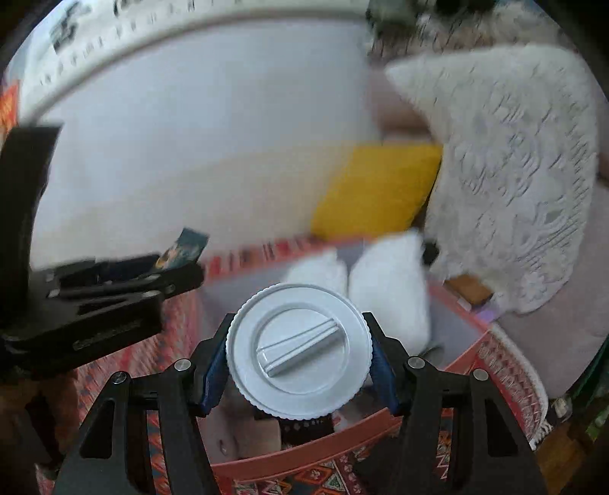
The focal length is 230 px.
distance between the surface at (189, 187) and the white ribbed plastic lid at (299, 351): 0.776 meters
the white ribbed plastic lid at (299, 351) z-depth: 0.089 meters
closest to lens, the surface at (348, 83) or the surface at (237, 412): The surface at (237, 412)
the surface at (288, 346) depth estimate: 0.091 meters
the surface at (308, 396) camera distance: 0.082 meters
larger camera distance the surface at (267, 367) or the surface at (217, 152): The surface at (217, 152)
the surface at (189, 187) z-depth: 0.711 meters
